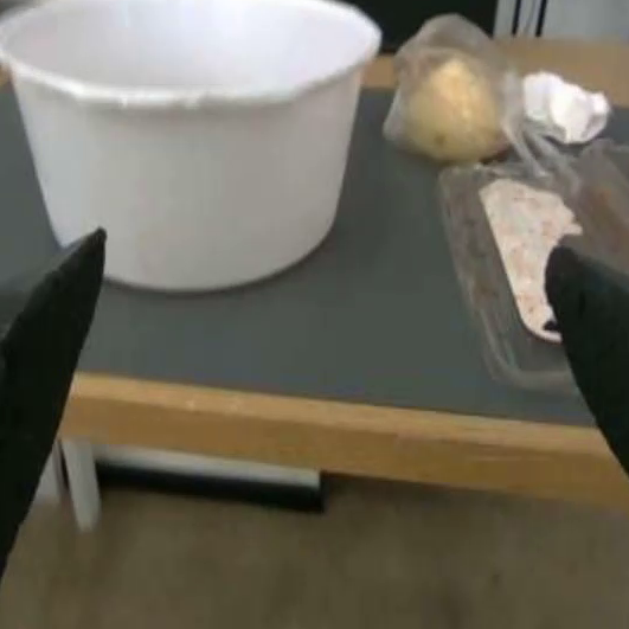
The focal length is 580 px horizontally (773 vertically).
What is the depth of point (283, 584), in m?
1.135
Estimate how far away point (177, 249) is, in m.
0.296
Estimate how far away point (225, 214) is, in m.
0.290
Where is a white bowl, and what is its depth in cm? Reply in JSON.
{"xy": [186, 108], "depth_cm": 25.6}
